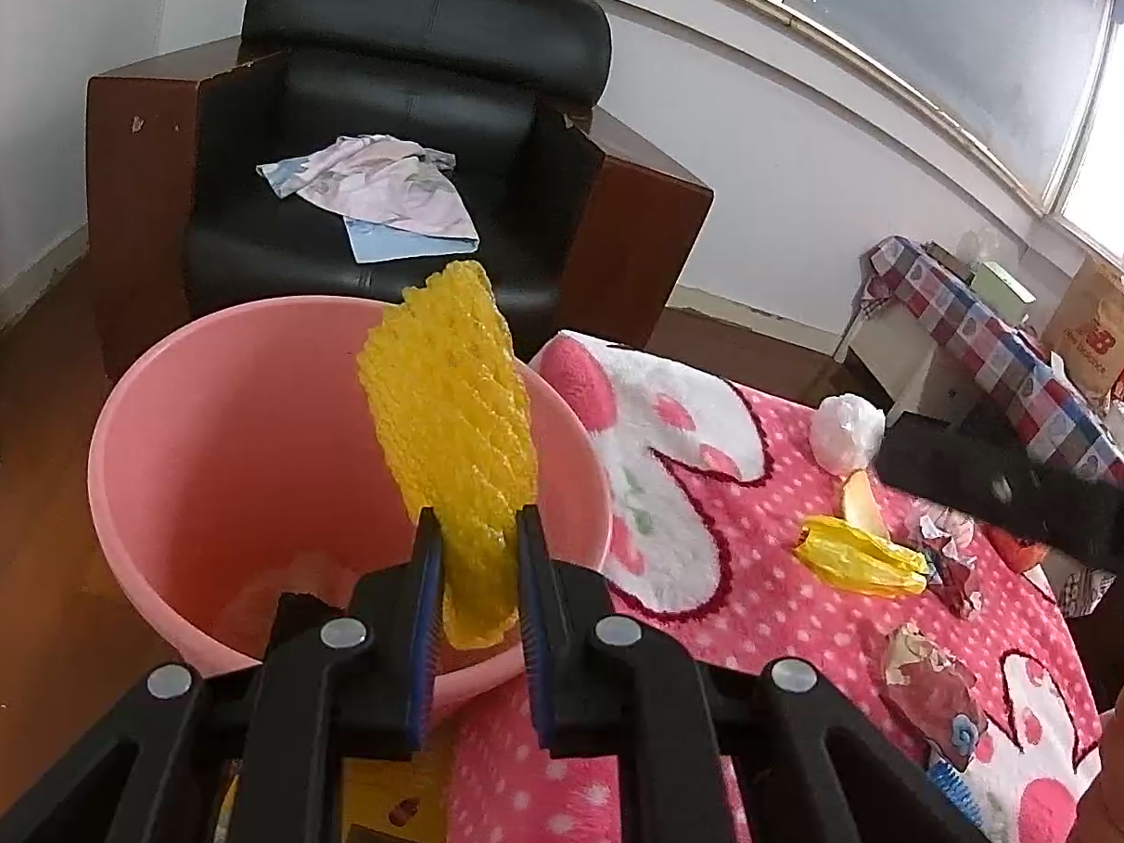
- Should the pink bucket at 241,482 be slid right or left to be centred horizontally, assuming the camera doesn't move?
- Right
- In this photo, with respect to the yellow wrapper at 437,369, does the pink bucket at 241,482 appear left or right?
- Left
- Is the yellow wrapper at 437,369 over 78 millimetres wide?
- No
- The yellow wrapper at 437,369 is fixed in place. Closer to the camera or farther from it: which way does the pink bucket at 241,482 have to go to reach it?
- Closer
